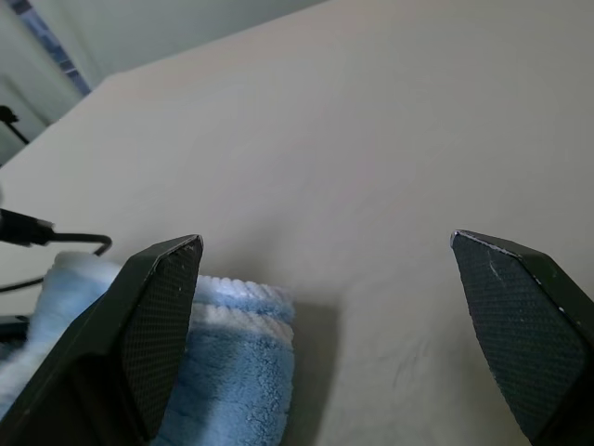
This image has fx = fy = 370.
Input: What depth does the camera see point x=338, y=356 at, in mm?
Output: 163 mm
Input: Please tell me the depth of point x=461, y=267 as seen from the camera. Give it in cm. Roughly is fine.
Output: 10 cm
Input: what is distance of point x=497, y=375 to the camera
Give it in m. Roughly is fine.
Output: 0.08 m
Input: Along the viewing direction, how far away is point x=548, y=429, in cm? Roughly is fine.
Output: 7 cm
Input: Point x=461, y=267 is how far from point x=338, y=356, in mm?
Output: 85 mm
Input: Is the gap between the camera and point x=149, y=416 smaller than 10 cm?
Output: yes
